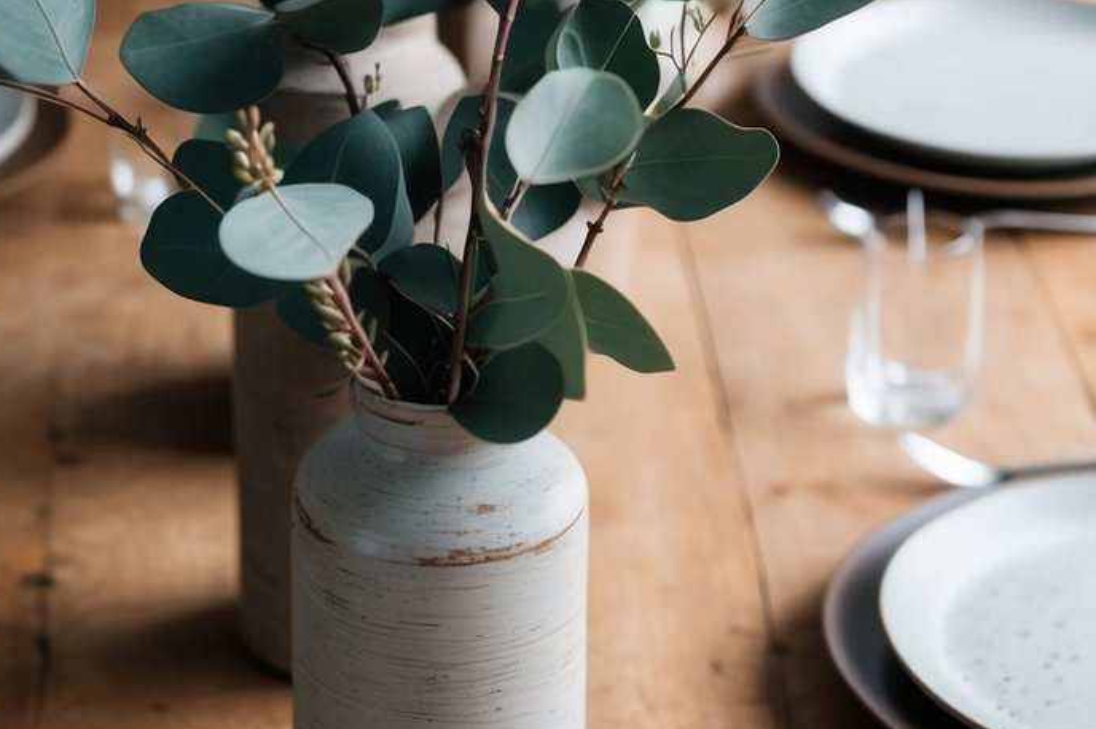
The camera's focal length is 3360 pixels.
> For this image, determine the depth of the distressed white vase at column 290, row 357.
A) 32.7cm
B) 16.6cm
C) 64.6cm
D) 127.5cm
D
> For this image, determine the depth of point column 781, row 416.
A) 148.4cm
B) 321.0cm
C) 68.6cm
A
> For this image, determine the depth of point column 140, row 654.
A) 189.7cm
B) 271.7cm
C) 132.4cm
C
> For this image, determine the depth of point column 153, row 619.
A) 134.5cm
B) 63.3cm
A
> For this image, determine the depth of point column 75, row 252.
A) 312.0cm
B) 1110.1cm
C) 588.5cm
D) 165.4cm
D
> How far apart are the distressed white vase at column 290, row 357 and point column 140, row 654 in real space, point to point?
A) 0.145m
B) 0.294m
A
